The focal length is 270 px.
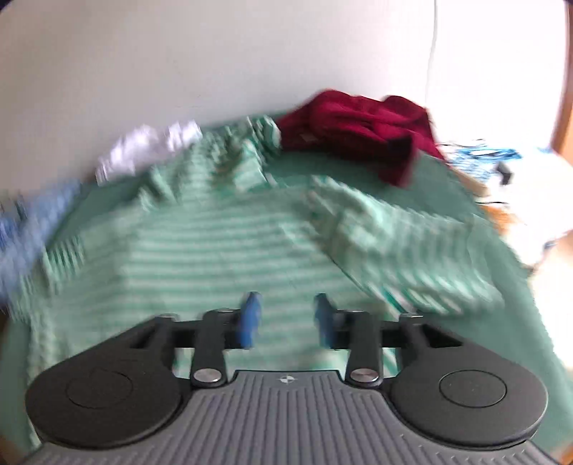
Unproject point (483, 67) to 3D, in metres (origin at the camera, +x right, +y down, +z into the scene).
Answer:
(0.576, -0.492, 0.505)

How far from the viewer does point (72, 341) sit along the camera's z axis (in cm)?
24.3

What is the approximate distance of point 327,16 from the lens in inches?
18.51

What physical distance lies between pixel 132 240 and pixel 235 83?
0.479 metres

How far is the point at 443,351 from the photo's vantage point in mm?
59

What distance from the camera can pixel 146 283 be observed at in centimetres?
28.1

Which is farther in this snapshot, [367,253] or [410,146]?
[410,146]

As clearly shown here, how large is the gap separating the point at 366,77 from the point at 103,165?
2.345 feet

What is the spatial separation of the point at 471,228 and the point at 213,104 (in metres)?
0.647

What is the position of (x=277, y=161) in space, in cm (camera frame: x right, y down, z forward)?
(-2.0, -12.7, 45.8)

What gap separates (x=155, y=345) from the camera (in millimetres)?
65

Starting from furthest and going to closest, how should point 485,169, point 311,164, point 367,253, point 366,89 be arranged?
point 366,89 → point 485,169 → point 311,164 → point 367,253

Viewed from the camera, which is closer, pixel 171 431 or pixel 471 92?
pixel 171 431

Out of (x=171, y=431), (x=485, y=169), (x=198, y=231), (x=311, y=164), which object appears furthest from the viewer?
(x=485, y=169)

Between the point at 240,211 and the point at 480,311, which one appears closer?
the point at 480,311

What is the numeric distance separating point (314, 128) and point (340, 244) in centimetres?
24.3

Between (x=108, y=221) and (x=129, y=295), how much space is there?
186 mm

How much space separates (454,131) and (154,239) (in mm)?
844

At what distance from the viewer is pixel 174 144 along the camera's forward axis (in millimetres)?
529

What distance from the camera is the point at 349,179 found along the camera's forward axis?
1.284ft

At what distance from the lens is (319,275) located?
281mm

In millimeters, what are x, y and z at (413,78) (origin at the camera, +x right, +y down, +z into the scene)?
(336, -420, 571)

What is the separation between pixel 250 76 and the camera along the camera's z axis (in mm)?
579
